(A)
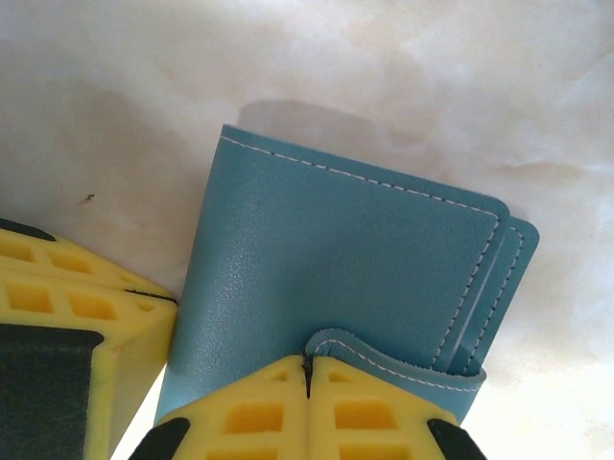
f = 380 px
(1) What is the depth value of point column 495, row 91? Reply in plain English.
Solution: The camera is separated from point column 495, row 91 by 3.6 inches.
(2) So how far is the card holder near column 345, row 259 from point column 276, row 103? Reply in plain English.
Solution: Going straight from the card holder near column 345, row 259 to point column 276, row 103 covers 1.7 inches.
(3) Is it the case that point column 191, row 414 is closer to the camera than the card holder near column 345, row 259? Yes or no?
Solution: yes
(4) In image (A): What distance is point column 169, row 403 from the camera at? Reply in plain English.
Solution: The distance between the lens and point column 169, row 403 is 4.1 inches.
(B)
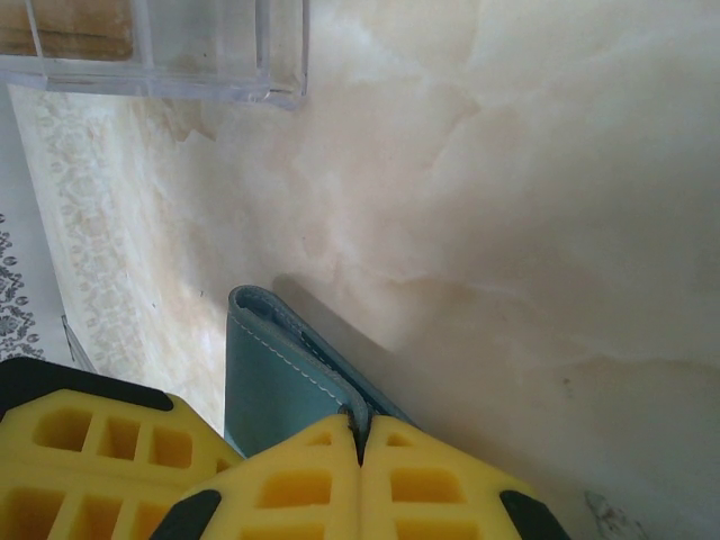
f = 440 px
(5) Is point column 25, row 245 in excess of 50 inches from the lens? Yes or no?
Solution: no
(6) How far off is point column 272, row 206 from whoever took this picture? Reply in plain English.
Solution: The distance from the camera to point column 272, row 206 is 4.7 inches.
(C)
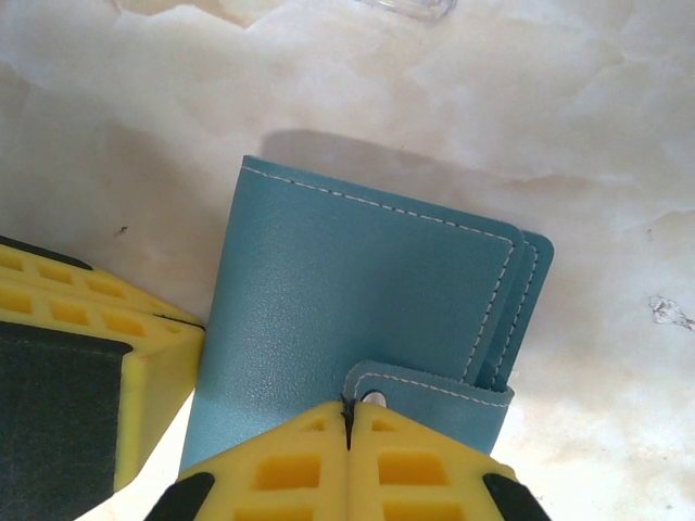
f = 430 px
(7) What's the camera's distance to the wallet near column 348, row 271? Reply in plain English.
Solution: The estimated depth of the wallet near column 348, row 271 from the camera is 4.1 inches.
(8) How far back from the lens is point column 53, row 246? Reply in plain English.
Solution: From the look of it, point column 53, row 246 is 5.0 inches from the camera.
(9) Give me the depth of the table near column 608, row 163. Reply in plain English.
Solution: The z-distance from the camera to the table near column 608, row 163 is 4.3 inches.
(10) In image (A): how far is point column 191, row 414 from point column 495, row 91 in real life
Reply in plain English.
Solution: The segment joining point column 495, row 91 and point column 191, row 414 has a length of 3.8 inches.
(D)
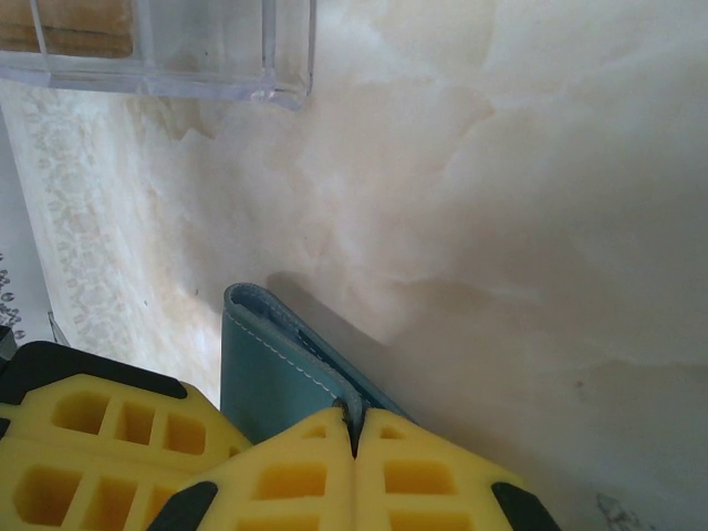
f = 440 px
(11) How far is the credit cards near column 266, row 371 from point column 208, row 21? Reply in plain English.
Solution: A string stretched from the credit cards near column 266, row 371 to point column 208, row 21 would measure 3.8 inches.
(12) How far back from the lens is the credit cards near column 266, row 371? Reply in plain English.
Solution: Relative to the camera, the credit cards near column 266, row 371 sit at a depth of 4.5 inches.
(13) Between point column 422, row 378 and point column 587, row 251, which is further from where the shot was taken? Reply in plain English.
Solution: Looking at point column 587, row 251 and point column 422, row 378, the one further back is point column 422, row 378.
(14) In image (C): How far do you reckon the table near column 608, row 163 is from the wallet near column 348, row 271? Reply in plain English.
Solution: From the table near column 608, row 163 to the wallet near column 348, row 271 it is 2.9 inches.
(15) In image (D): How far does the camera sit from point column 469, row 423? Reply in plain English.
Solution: From where the picture was taken, point column 469, row 423 is about 3.3 inches away.
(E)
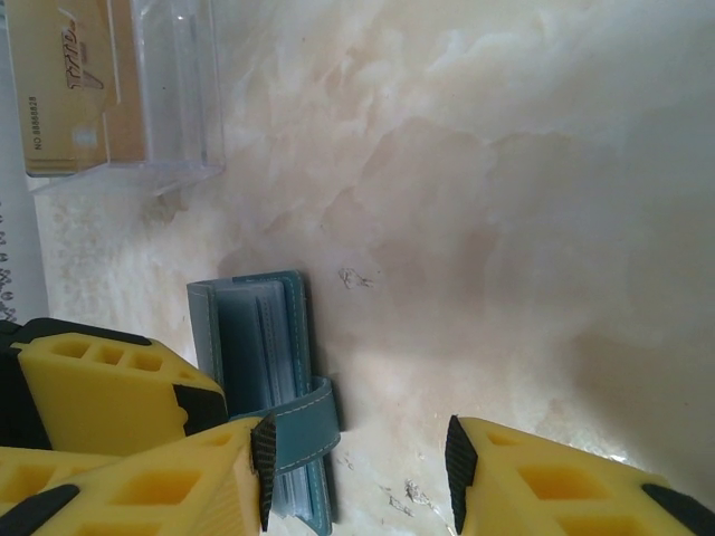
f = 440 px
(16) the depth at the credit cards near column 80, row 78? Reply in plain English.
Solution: The credit cards near column 80, row 78 have a depth from the camera of 8.7 inches.
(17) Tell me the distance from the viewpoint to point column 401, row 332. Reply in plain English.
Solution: The distance from the camera to point column 401, row 332 is 5.4 inches.
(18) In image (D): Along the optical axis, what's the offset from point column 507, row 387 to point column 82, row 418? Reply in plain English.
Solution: The depth gap between point column 507, row 387 and the farther point column 82, row 418 is 1.0 inches.
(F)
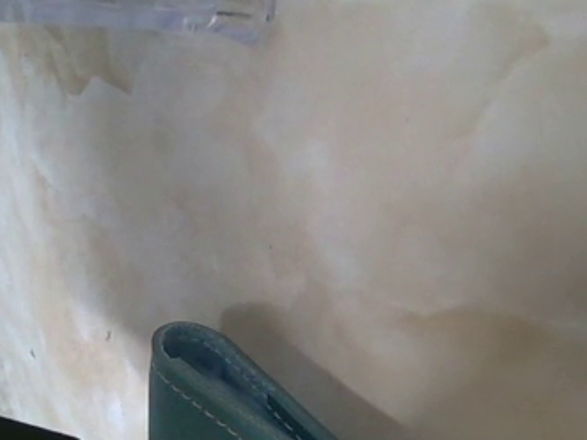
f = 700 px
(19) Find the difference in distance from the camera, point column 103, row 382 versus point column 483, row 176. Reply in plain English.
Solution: Relative to the camera, point column 103, row 382 is deeper than point column 483, row 176 by 4.5 inches.
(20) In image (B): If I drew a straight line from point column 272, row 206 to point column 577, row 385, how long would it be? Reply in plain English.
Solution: The estimated distance from point column 577, row 385 to point column 272, row 206 is 3.4 inches.
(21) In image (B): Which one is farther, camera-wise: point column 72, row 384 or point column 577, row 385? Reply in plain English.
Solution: Of point column 72, row 384 and point column 577, row 385, the more remote from the camera is point column 72, row 384.
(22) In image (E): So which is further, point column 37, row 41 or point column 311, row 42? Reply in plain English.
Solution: Between point column 311, row 42 and point column 37, row 41, the one that lies farther from the camera is point column 37, row 41.
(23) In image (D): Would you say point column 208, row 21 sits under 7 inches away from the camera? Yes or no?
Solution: yes
